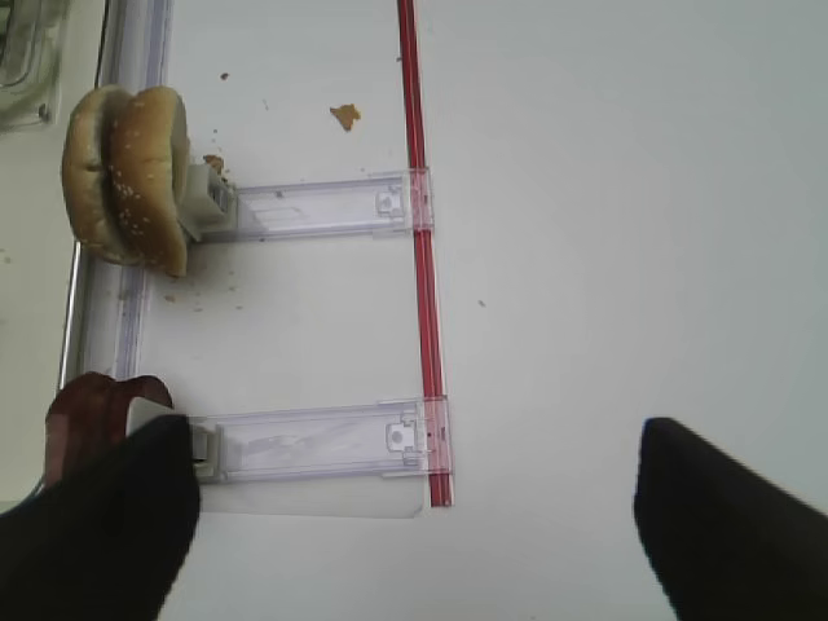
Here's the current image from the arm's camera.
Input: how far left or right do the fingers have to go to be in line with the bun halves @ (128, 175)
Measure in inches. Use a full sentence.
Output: I need to move sideways to line up with the bun halves @ (128, 175), and the move is 4.9 in to the left.
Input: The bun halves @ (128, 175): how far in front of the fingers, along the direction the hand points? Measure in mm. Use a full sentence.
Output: For the fingertips to be even with the bun halves @ (128, 175), the arm must advance 177 mm.
